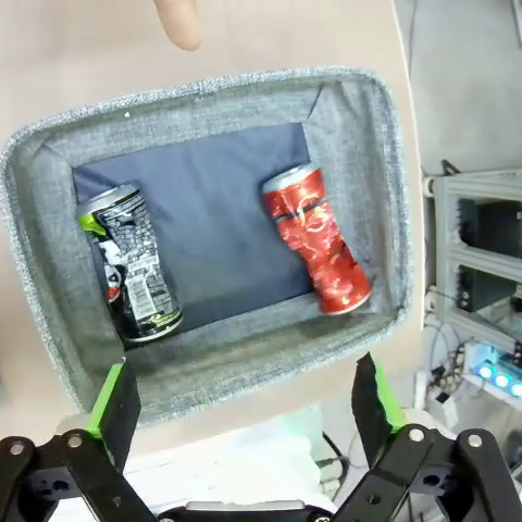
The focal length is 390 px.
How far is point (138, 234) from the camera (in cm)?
27.6
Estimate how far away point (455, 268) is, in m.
1.397
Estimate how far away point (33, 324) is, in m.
0.311
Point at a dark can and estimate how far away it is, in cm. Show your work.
Position in the image: (129, 263)
Endpoints: (105, 191), (155, 339)
Size in pixels = sqrt((155 - 105)**2 + (339 - 191)**2) = 156 px
True size ~ 11.4 cm
Depth = focal length * true size / size in pixels = 390 * 11.4 / 156 = 28.5 cm
